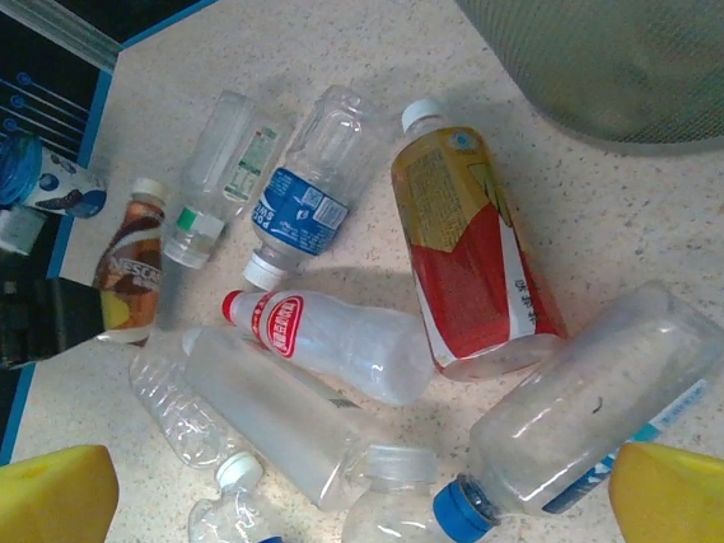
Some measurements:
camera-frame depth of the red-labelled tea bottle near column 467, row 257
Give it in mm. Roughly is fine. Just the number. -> 260
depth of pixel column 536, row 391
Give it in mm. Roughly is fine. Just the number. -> 240
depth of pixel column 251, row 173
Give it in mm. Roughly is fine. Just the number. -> 453
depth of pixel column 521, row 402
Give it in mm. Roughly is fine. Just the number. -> 242
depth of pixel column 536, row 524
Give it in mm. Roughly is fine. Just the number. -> 267
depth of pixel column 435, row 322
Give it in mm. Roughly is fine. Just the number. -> 262
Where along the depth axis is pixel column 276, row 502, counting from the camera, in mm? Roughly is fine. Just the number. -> 371
